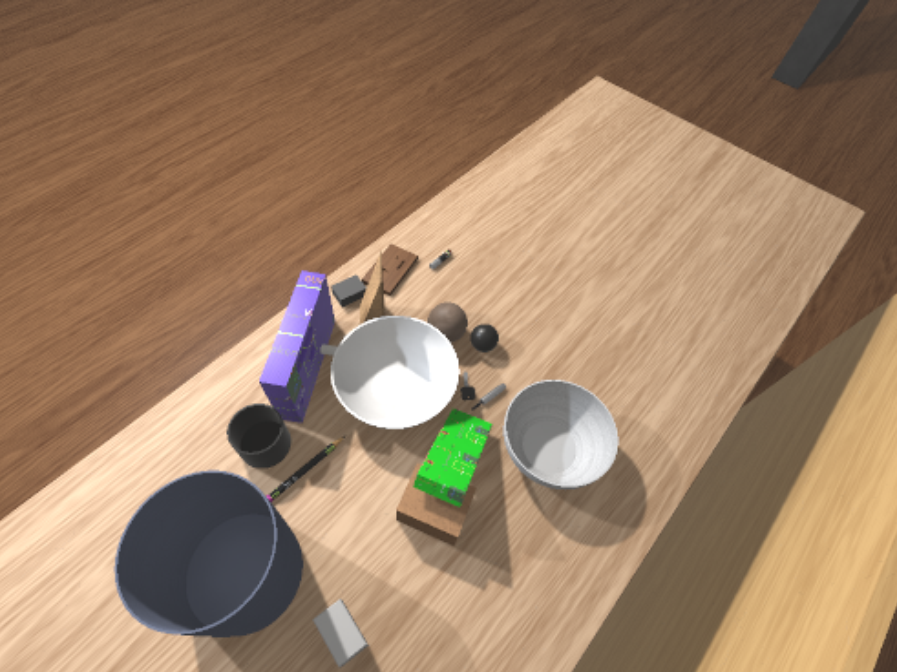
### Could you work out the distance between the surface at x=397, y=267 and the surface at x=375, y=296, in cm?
14.6

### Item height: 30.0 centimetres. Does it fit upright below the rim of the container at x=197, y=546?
no

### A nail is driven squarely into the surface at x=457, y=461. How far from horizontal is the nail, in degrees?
59

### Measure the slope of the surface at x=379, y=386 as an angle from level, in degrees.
1

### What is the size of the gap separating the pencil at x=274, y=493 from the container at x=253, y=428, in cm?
2.5

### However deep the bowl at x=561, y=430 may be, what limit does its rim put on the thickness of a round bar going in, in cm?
13.1

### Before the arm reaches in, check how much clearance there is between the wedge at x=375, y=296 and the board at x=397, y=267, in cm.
1.9

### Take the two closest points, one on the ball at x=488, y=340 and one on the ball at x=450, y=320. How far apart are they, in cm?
0.8

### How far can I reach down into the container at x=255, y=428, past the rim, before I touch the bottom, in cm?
4.8

